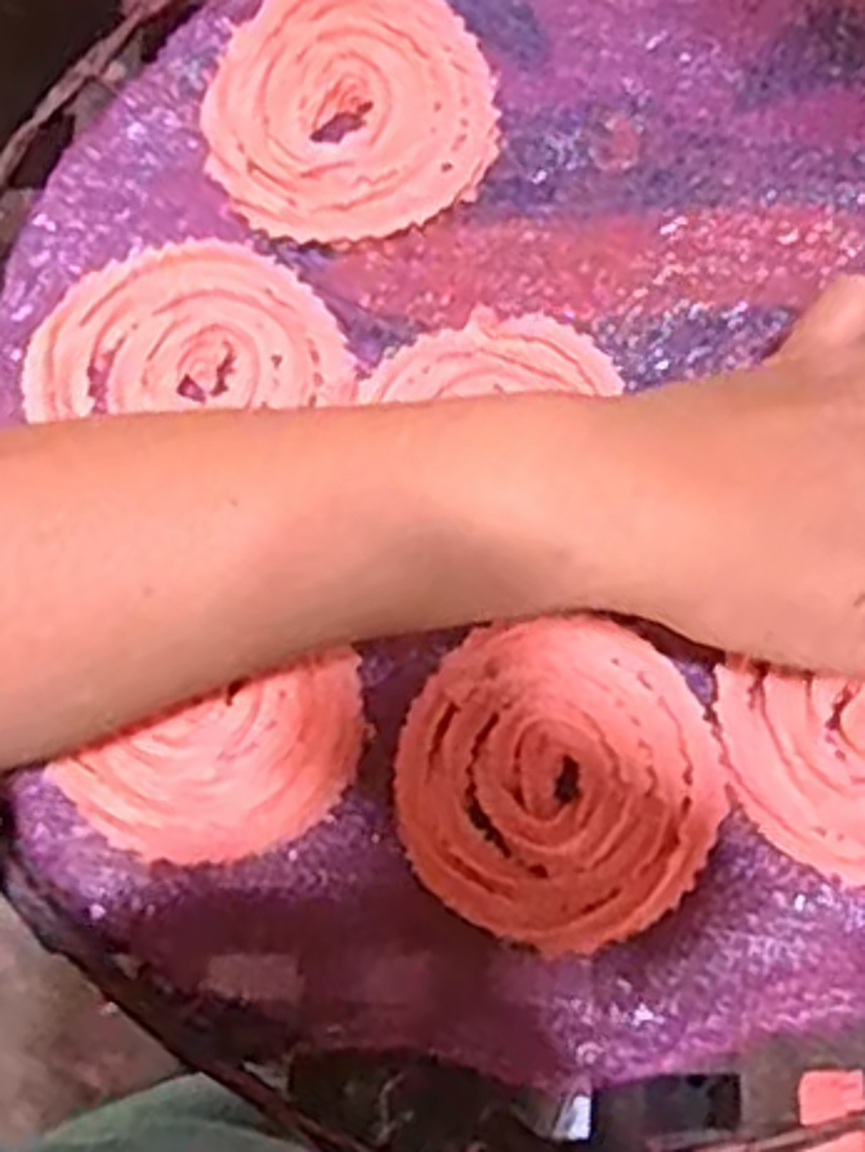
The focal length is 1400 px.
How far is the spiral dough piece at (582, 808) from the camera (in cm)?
36.5
